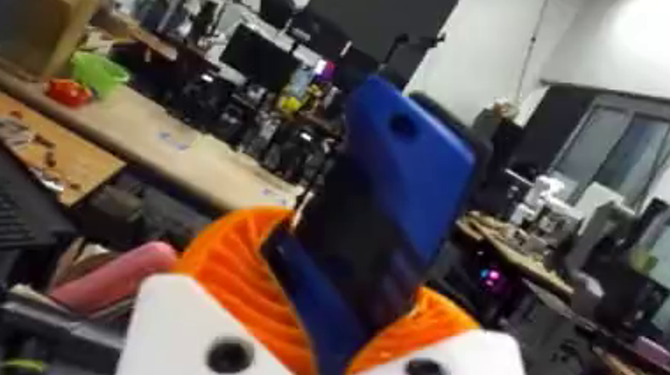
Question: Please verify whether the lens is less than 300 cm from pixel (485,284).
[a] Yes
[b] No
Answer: b

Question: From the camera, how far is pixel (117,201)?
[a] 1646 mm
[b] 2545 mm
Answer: b

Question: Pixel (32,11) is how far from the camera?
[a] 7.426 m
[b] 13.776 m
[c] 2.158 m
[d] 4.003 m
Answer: c

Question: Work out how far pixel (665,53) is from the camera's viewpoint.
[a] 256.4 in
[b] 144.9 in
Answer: a

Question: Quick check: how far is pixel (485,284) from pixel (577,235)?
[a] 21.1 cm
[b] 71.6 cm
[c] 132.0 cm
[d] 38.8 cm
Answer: b

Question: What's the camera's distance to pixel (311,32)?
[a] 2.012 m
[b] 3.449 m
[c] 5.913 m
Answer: c

